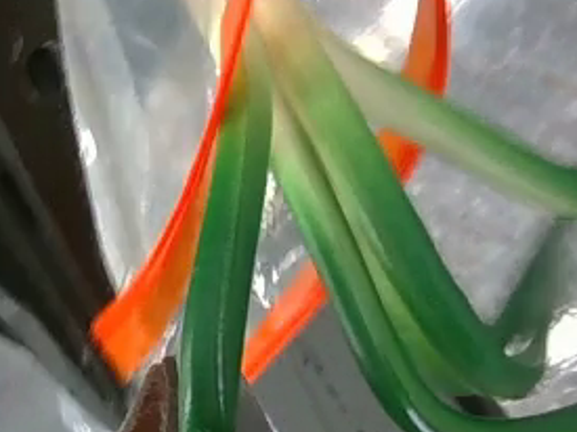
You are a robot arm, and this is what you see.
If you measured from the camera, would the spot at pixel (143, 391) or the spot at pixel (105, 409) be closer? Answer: spot at pixel (143, 391)
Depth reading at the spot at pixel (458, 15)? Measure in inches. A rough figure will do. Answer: 15
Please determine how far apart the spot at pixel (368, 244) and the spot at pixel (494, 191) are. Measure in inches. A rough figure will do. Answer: 10
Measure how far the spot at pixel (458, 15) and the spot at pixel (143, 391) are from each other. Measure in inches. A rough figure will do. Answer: 11
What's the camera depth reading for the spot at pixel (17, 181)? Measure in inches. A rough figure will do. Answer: 5
